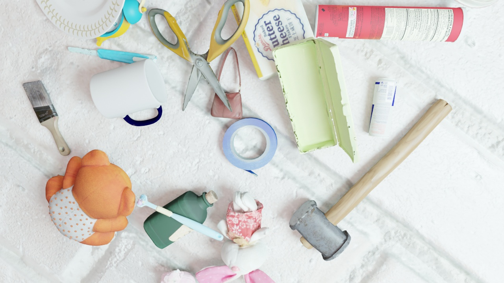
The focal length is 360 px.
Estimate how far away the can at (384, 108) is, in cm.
58.3
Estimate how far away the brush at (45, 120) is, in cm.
66.8
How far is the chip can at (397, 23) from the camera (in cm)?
55.5
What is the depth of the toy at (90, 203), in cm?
64.5
